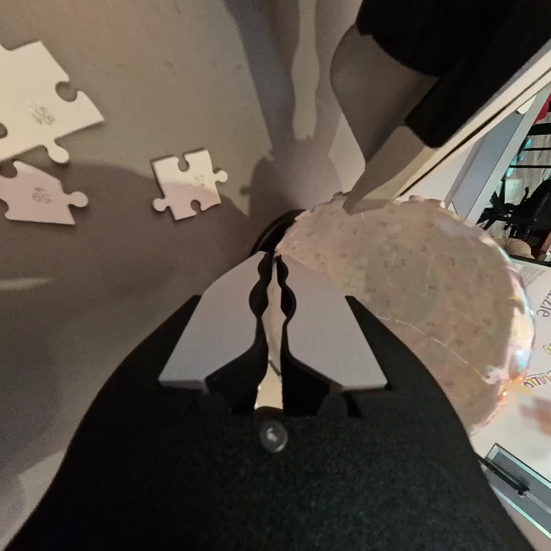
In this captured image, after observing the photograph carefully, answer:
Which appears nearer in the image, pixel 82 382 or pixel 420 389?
pixel 420 389

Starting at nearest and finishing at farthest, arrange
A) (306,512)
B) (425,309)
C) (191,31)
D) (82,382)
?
(306,512)
(191,31)
(82,382)
(425,309)

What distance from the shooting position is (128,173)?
102mm

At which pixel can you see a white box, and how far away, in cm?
(536, 372), 28.6 cm

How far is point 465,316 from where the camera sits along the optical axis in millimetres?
120

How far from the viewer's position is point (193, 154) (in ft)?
0.37

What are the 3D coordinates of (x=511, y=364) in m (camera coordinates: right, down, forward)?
(0.090, 0.034, 0.088)

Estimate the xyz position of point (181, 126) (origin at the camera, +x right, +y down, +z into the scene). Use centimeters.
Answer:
(-4.3, -6.9, 10.7)

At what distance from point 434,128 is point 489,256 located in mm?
70

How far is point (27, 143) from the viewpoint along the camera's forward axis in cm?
8.1

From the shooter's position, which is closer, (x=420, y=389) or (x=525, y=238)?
(x=420, y=389)

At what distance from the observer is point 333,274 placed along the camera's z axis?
184 mm

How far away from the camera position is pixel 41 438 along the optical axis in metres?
0.12

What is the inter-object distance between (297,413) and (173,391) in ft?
0.29

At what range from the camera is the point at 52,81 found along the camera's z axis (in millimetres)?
79

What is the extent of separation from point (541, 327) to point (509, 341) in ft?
1.04

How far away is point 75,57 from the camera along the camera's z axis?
8.1cm

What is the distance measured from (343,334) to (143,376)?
62 mm
